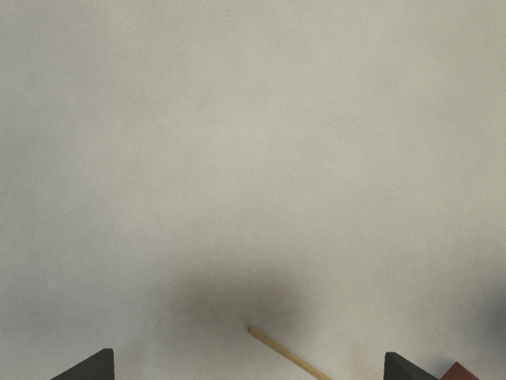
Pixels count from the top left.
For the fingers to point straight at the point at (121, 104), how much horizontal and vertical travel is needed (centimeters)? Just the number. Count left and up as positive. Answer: 4.8, 8.0
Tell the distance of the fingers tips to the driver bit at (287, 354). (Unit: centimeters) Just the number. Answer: 4.3
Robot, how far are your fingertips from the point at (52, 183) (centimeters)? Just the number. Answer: 10.1
